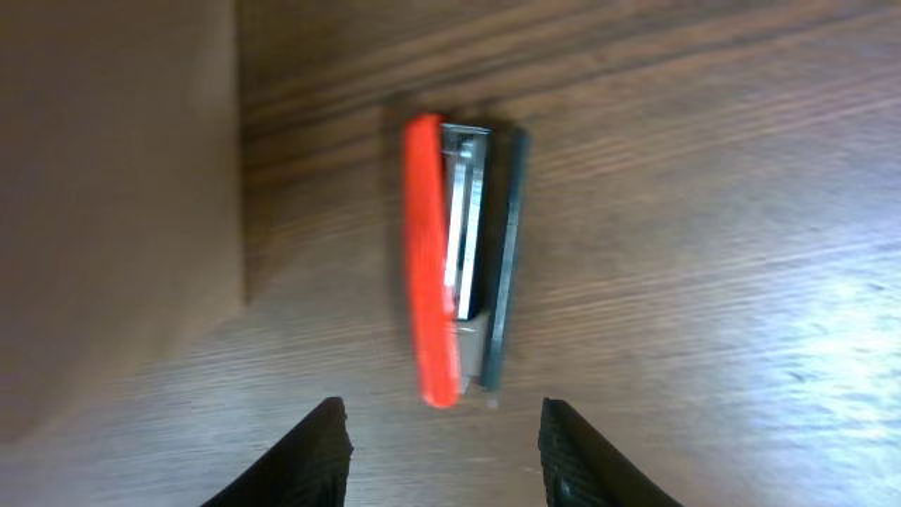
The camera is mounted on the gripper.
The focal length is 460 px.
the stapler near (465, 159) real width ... 40 millimeters
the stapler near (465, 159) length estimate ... 101 millimeters
